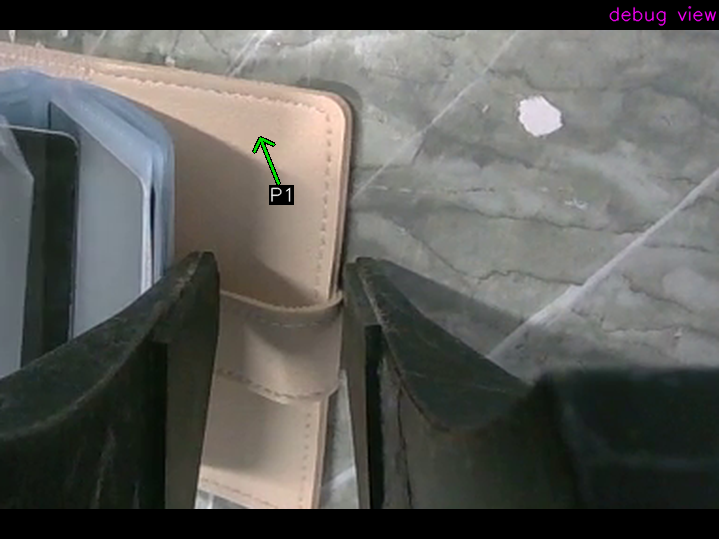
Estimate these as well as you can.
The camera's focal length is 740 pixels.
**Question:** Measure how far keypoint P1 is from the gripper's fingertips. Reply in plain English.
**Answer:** It measures 2.6 cm.

